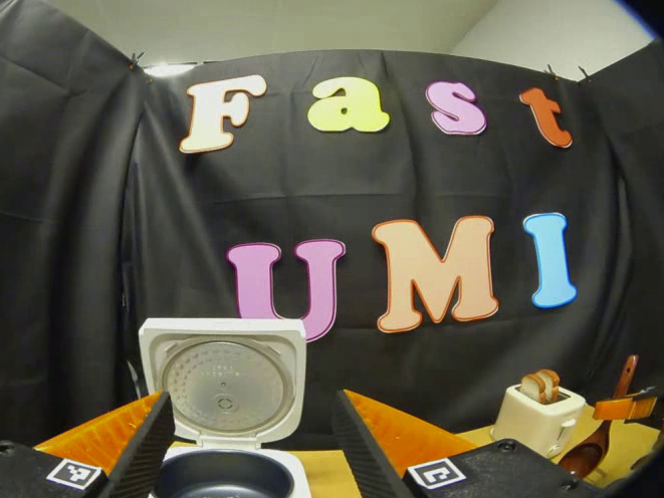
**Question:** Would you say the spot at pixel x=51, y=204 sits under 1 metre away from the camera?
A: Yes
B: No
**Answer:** A

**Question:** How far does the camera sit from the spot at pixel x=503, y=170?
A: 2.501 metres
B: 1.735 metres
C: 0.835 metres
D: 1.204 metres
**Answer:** C

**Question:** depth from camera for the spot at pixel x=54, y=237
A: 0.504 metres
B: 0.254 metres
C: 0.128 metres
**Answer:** A

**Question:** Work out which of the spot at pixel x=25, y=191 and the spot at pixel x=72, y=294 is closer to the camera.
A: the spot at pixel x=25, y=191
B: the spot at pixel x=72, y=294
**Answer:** A

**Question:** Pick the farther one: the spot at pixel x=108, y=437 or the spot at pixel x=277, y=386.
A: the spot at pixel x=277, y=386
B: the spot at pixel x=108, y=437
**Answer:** A

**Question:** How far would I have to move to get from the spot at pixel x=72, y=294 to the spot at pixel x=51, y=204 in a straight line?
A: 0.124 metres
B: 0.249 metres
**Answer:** B

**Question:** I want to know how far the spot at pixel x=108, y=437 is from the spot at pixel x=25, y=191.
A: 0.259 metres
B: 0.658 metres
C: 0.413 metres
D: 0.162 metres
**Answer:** B

